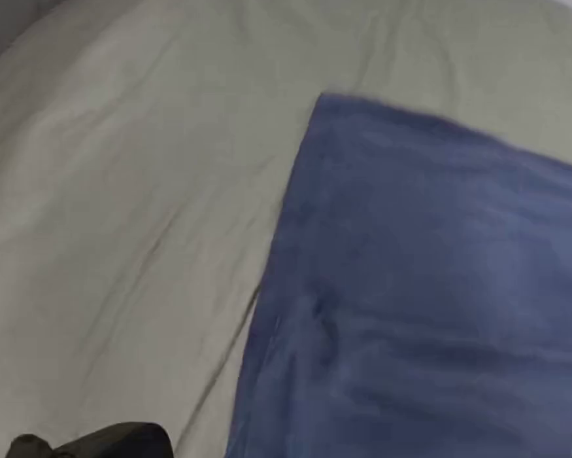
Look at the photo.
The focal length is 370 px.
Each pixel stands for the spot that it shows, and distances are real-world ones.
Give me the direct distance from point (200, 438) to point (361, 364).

11 cm.

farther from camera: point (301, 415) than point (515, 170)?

No.

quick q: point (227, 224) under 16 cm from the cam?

No.

